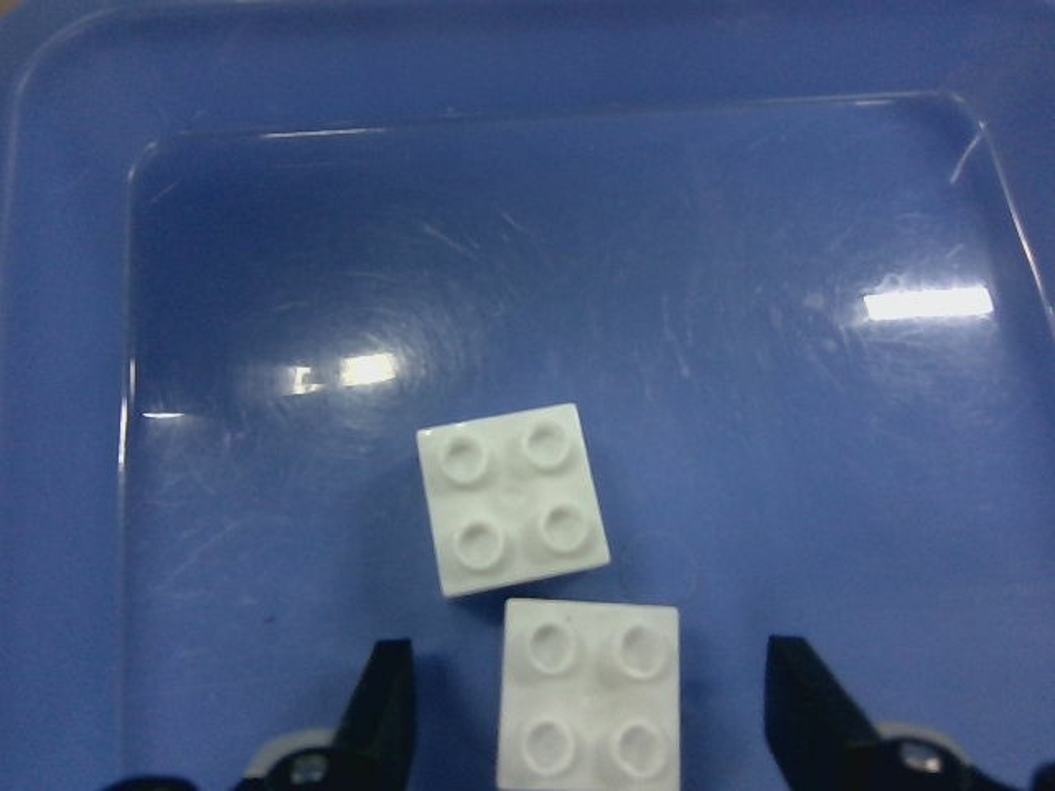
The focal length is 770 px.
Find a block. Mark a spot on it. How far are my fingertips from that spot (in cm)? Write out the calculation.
Where the fingertips would meet: pixel (587, 671), depth ≈ 16.0 cm
Block: pixel (515, 514), depth ≈ 14.5 cm
Ahead = object depth - fingertip depth = 14.5 - 16.0 = -1.5 cm
Right of the fingertips ≈ -1.5 cm
Down from the fingertips ≈ -3.5 cm
Straight-line distance = √(ahead² + right² + down²) = √((-1.5)² + (-1.5)² + (-3.5)²) = 4.1 cm
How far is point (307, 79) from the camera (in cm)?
17.8
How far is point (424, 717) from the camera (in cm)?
15.1
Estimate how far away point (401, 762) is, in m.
0.134
